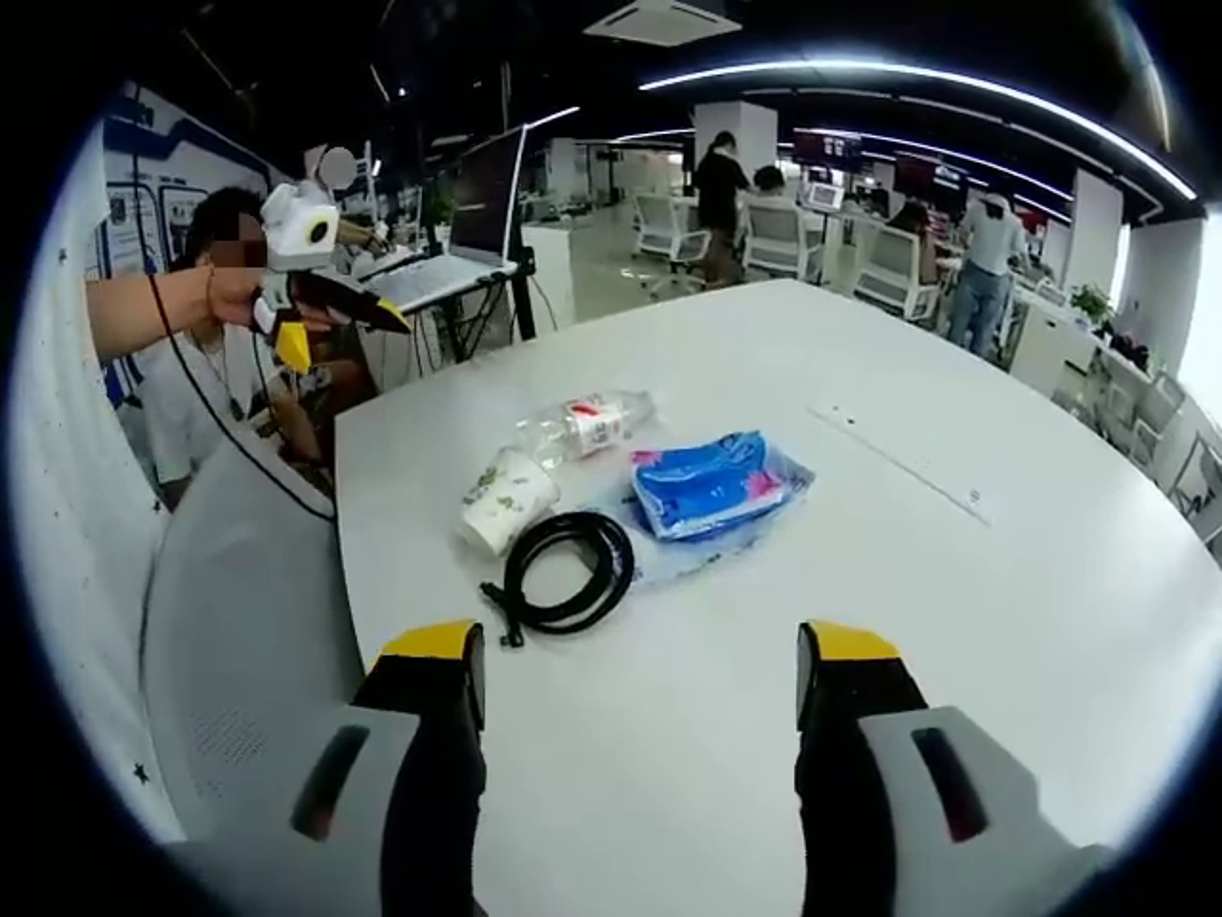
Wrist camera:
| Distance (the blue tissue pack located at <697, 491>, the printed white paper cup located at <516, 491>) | 16 cm |
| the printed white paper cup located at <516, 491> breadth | 5 cm |
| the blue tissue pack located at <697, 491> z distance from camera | 35 cm |
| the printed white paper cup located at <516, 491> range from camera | 32 cm |
